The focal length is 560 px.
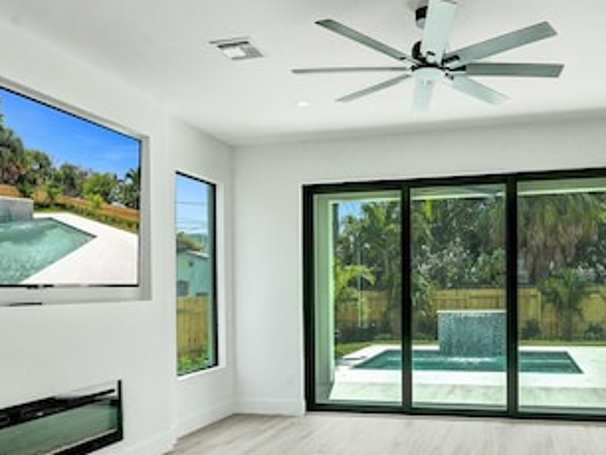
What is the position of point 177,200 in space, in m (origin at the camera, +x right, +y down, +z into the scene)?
(-1.08, -0.21, 5.53)

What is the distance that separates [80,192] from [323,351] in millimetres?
3019

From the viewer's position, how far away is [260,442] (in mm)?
4849

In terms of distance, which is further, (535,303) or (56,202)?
(535,303)

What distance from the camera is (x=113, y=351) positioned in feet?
14.0

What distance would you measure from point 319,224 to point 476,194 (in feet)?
5.57

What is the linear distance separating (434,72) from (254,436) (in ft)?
11.5

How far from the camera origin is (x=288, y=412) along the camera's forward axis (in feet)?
19.4

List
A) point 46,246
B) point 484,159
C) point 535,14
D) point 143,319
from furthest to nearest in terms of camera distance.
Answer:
point 484,159, point 143,319, point 46,246, point 535,14

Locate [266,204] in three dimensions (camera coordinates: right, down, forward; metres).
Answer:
(-0.33, -0.21, 6.30)

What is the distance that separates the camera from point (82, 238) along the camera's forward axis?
4.04 metres

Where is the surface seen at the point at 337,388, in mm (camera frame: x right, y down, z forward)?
(401, 1755, 5964)

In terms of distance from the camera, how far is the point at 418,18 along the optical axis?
3.17 metres

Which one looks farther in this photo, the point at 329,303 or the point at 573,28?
the point at 329,303

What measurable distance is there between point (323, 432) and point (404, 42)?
3387mm

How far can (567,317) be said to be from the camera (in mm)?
5074

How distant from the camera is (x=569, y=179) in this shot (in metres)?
5.18

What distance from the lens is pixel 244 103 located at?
5008 millimetres

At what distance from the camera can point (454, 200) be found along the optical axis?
5633 millimetres

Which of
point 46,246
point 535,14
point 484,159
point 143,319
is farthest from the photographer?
point 484,159

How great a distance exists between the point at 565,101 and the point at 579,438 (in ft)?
9.53

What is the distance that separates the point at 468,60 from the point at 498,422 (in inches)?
138

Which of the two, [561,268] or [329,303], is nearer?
[561,268]
